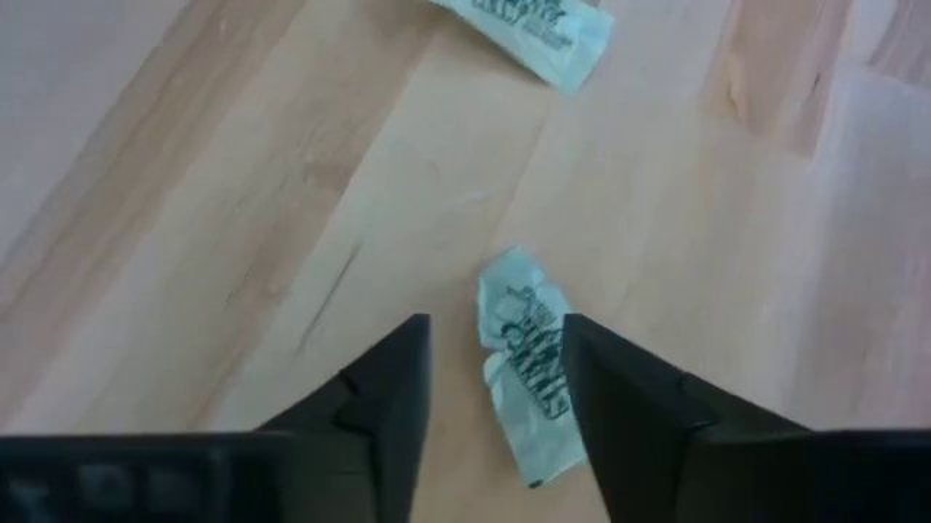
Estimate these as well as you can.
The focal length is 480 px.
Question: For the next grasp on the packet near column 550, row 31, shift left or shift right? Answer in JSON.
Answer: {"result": "right"}

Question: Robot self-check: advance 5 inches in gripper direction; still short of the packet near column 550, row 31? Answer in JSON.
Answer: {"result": false}

